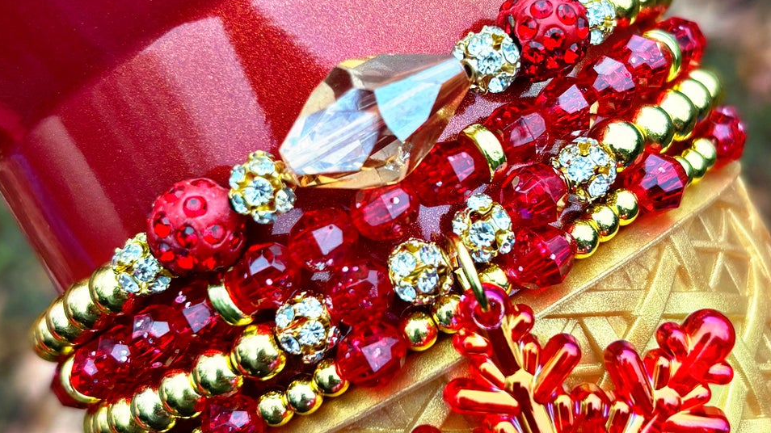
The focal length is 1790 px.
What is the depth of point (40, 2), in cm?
20.6
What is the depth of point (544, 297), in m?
0.214
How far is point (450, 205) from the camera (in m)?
0.211
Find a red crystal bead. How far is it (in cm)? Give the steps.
Pixel: (195, 227)
Endpoints: (147, 225), (245, 229)
Span in the image = √((245 - 147)² + (229 - 225)²) = 98 px
True span ≈ 1.1 cm
Distance = focal length · true span / span in the image = 1790 · 1.1 / 98 = 20.1 cm
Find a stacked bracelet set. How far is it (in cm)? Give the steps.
Pixel: (396, 222)
Endpoints: (72, 403), (701, 35)
Span in the image = √((701 - 72)² + (403 - 35)²) = 729 px
True span ≈ 8.6 cm
Distance = focal length · true span / span in the image = 1790 · 8.6 / 729 = 21.1 cm
